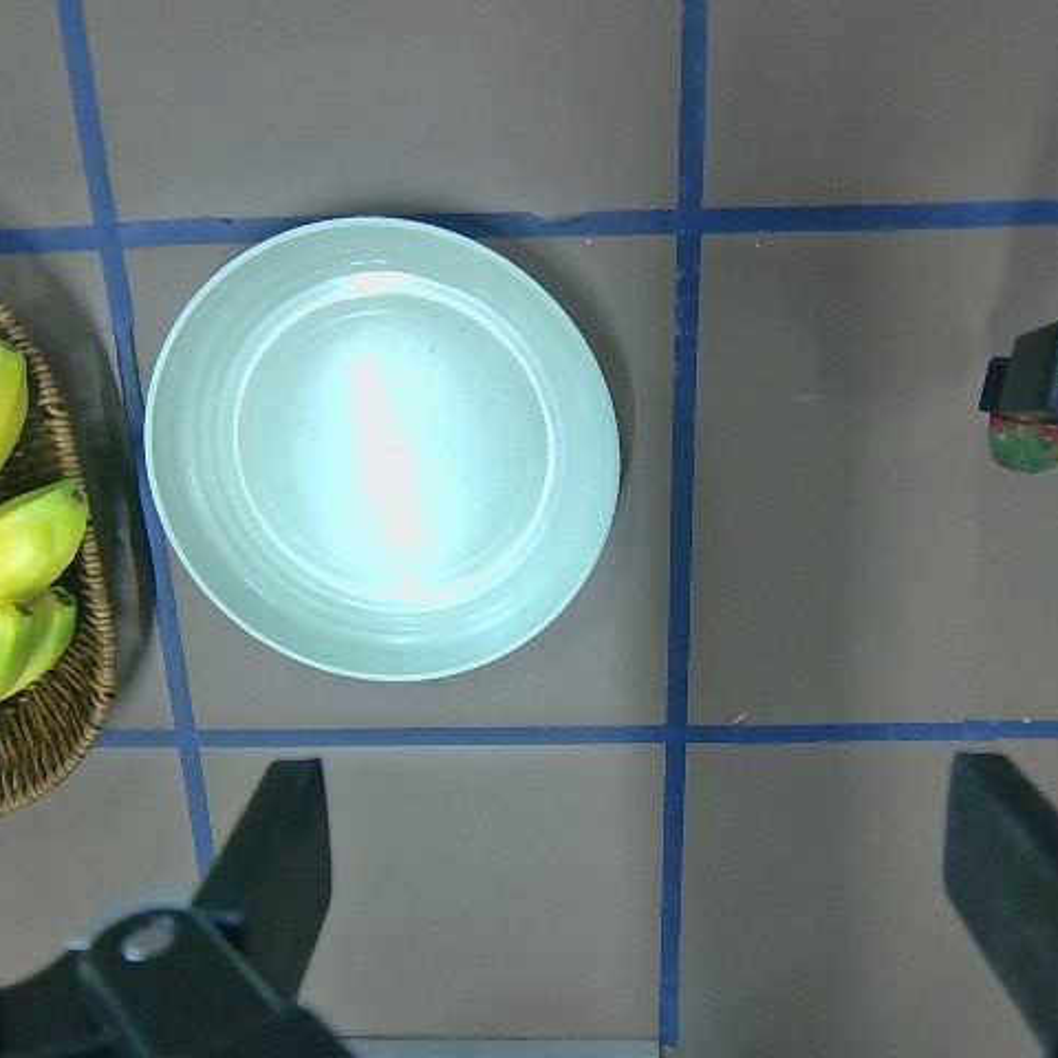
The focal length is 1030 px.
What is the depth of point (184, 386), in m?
0.423
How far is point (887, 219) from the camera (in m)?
0.415
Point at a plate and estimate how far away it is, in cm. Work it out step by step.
Pixel: (380, 430)
Opposite edges: (146, 449), (618, 449)
Apparent size = 618 - 146 = 472 px
Physical size ≈ 19.5 cm
Depth = focal length * physical size / apparent size = 1030 * 19.5 / 472 = 42.6 cm
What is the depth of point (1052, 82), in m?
0.397
